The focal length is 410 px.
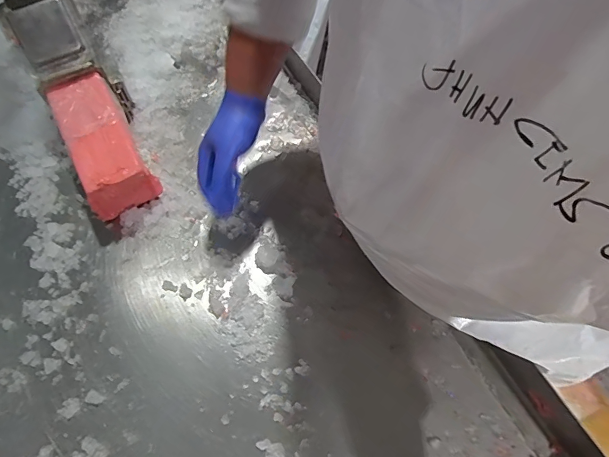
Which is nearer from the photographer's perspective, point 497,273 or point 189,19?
point 497,273

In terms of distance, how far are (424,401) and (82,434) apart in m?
0.439

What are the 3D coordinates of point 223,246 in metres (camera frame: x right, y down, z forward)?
(-0.125, 0.028, 0.627)

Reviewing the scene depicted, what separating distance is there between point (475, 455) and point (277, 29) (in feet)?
1.807

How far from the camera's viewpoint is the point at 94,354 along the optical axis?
0.553 meters

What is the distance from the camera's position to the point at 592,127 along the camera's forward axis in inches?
7.02

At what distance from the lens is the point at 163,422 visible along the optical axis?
1.703ft

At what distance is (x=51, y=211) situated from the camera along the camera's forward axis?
0.644 m

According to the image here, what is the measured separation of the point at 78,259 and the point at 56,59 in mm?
302

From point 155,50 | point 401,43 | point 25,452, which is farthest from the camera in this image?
point 155,50

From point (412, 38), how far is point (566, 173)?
9.6 cm

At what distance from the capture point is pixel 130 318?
0.575 meters

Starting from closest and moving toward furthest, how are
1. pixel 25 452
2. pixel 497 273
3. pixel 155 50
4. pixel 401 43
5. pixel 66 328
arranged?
pixel 401 43, pixel 497 273, pixel 25 452, pixel 66 328, pixel 155 50

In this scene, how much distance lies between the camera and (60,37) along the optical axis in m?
0.595

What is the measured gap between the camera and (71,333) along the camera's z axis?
564 mm

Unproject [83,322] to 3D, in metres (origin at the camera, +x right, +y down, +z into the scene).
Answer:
(-0.316, 0.134, 0.569)

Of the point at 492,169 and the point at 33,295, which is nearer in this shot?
the point at 492,169

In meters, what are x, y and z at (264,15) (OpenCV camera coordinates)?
(-0.045, -0.234, 0.452)

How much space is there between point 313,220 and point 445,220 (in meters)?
0.368

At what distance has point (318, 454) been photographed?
0.514 metres

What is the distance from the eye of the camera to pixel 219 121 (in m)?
0.505

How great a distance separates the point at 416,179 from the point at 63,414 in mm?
534

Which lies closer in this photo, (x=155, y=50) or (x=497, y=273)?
(x=497, y=273)
